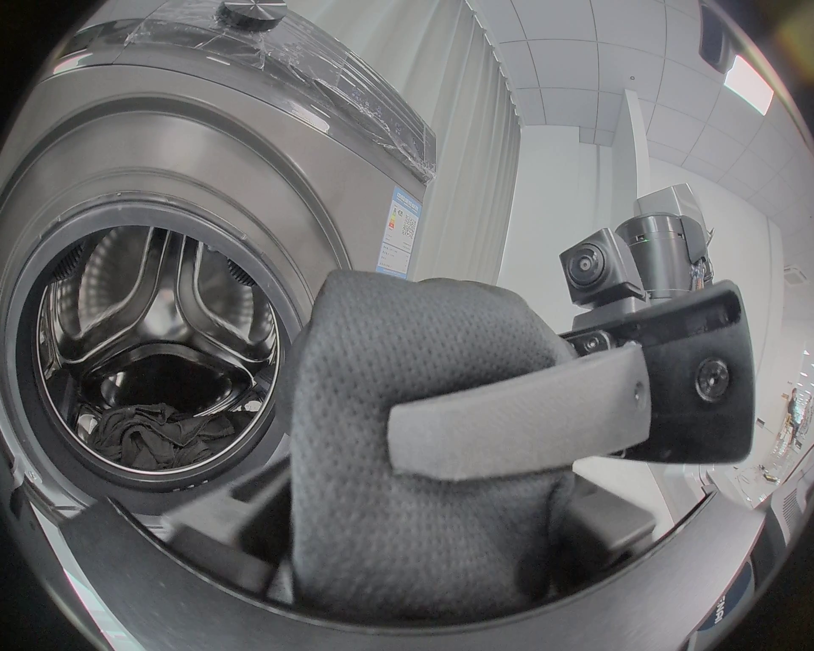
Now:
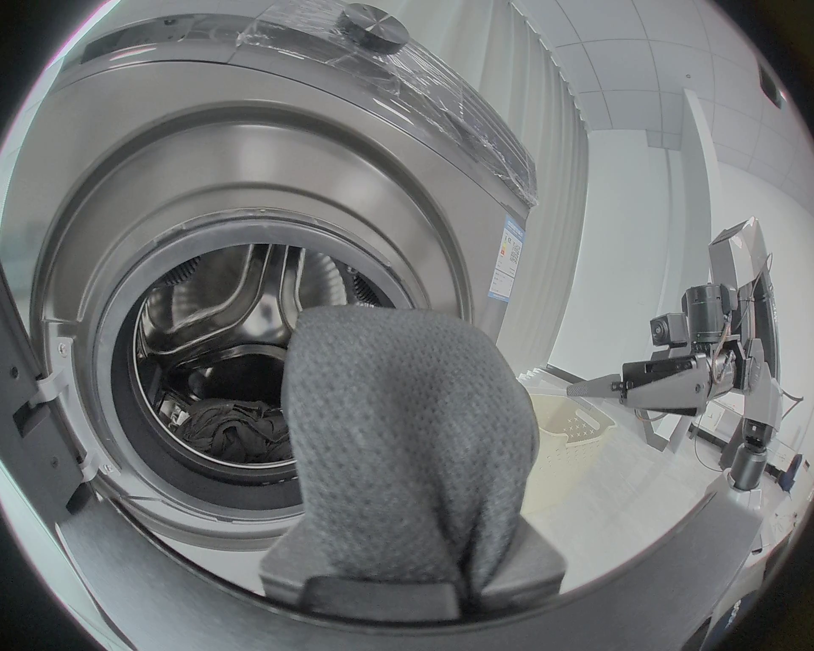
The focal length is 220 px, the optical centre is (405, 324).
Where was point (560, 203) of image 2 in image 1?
[486, 192]
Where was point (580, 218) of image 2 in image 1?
[506, 208]
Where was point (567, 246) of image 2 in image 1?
[493, 234]
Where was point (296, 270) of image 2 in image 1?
[194, 262]
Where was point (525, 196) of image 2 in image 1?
[417, 167]
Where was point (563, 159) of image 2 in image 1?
[491, 151]
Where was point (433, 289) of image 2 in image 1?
[305, 264]
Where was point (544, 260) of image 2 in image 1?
[469, 248]
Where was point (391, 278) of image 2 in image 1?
[251, 252]
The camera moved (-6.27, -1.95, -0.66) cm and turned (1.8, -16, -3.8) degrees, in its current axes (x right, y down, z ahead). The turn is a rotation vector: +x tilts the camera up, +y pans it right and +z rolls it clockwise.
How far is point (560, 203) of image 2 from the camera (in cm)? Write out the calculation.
Match in image 1: (486, 192)
Lens distortion: too large to triangulate
Depth ≈ 128.4 cm
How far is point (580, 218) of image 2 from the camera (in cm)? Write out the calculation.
Match in image 1: (506, 208)
Lens distortion: too large to triangulate
Depth ≈ 163.0 cm
